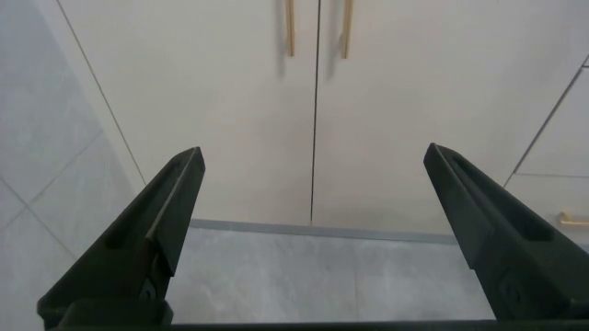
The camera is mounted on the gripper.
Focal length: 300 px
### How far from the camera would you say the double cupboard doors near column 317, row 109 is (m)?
~0.494 m.

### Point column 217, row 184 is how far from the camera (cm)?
~63.8 cm.

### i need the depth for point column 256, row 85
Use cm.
~47.4 cm.

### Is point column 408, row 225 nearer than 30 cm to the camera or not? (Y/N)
N.

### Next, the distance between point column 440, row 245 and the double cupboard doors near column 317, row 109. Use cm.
~55.0 cm.

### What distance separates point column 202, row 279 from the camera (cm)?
~72.8 cm.

